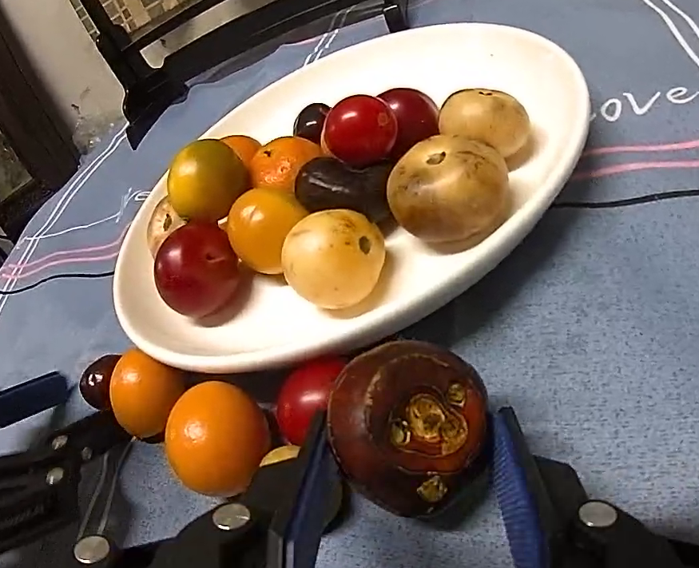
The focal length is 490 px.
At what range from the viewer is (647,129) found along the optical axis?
0.592ft

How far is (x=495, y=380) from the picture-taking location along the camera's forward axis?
0.145 meters

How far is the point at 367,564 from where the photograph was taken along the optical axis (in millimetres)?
123

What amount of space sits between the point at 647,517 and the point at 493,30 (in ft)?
0.835

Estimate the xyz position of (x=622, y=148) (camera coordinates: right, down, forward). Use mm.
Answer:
(115, -60, 181)

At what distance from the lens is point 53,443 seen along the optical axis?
16.4cm

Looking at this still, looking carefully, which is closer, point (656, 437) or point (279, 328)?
point (656, 437)

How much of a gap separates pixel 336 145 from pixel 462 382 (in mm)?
122

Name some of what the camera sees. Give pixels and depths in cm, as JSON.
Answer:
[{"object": "dark brown round fruit", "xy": [408, 426], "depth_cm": 10.7}]

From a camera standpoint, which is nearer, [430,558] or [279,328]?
[430,558]

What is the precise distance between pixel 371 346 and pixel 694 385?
100mm

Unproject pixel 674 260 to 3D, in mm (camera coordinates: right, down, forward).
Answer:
(108, -9, 138)

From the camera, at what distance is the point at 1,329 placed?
14.90 inches

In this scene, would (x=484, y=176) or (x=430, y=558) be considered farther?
(x=484, y=176)

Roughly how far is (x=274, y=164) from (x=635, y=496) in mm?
200

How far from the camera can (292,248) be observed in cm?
17.4

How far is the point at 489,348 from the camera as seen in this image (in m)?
0.153

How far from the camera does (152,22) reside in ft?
3.622
